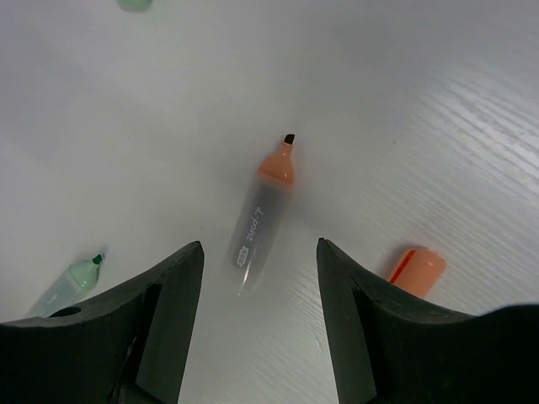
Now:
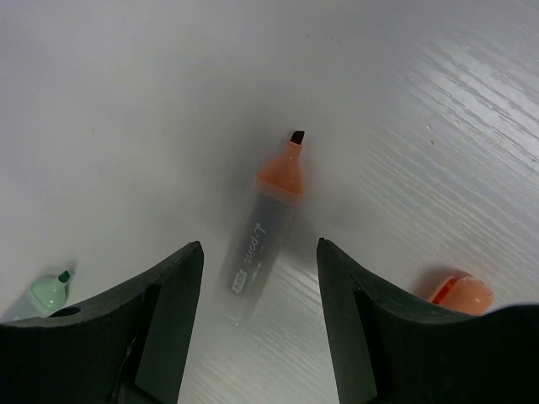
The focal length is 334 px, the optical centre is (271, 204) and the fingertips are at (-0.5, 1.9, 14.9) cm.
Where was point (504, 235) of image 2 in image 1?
[454, 215]
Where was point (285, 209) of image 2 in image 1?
[281, 195]
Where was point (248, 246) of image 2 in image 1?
[250, 226]
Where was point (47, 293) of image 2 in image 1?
[82, 273]
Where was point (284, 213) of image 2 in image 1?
[279, 198]
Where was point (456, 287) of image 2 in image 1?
[415, 256]
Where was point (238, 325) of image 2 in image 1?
[241, 295]
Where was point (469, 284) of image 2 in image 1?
[425, 253]
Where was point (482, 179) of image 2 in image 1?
[435, 171]
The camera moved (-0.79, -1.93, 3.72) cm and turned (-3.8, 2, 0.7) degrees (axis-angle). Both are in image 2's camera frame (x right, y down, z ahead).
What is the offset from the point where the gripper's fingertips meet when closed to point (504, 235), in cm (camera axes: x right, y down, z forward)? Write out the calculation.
Same point in image 1: (454, 215)
Lens distortion: small
Without the rotation = (454, 215) rotated by (3.8, -2, -0.7) degrees = (439, 191)
Shift in x = 439 − 504 = -65 px
Pixels from centre = 439 − 271 = 168 px
Depth = (focal length × move right − pixels from centre × move ahead) ÷ shift = (334 × (-0.79) − 168 × 3.72) ÷ (-65) = (-263.86 − 624.96) ÷ (-65) = -888.82 ÷ (-65) = 13.7 cm
Right of the camera = (x − centre x) × depth ÷ focal length = (504 − 271) × 13.7 ÷ 334 = 9.6 cm
Down from the camera = (y − centre y) × depth ÷ focal length = (235 − 204) × 13.7 ÷ 334 = 1.3 cm
From the fingertips = (right, down, depth) − fingertips = (9.6, 1.3, 13.7) − (-0.5, 1.9, 14.9) = (10.1, -0.6, -1.2) cm
Between the fingers? no
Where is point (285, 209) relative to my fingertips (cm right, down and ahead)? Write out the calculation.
Same point in image 1: (281, 195)
Lens distortion: small
Without the rotation = (281, 195) rotated by (3.8, -2, -0.7) degrees = (269, 173)
Shift in y = 173 − 209 = -36 px
Pixels from centre = 173 − 204 = -31 px
Depth = (focal length × move down − pixels from centre × move ahead) ÷ shift = (334 × (-1.93) − (-31) × 3.72) ÷ (-36) = (-644.62 − (-115.32)) ÷ (-36) = -529.3 ÷ (-36) = 14.7 cm
Right of the camera = (x − centre x) × depth ÷ focal length = (285 − 271) × 14.7 ÷ 334 = 0.6 cm
Down from the camera = (y − centre y) × depth ÷ focal length = (209 − 204) × 14.7 ÷ 334 = 0.2 cm
From the fingertips = (right, down, depth) − fingertips = (0.6, 0.2, 14.7) − (-0.5, 1.9, 14.9) = (1.1, -1.7, -0.2) cm
Between the fingers? maybe
